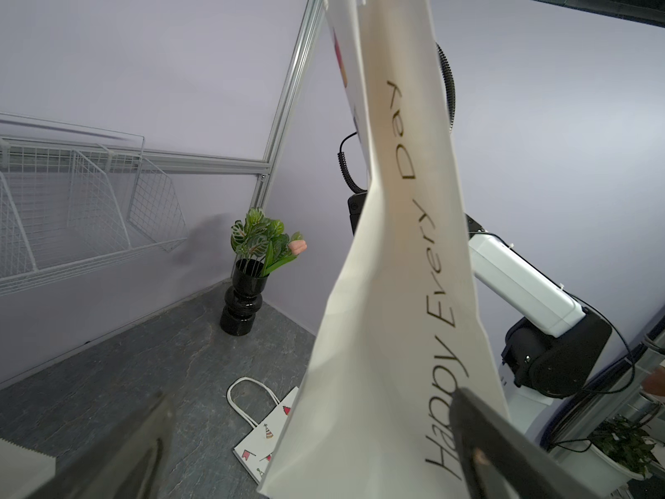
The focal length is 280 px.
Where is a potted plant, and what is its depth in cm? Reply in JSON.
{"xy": [265, 248], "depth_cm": 72.0}
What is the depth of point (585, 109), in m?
0.59
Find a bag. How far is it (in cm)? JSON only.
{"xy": [254, 451], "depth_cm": 52.0}
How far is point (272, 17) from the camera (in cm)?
67.8
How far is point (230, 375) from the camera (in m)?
0.65
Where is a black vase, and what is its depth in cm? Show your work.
Pixel: (242, 295)
Opposite edges: (236, 335), (251, 259)
Span in the image = √((251 − 236)² + (335 − 259)²) = 77 px
Actual span ≈ 19.8 cm
Depth = focal length × actual span / span in the image = 280 × 19.8 / 77 = 72.0 cm
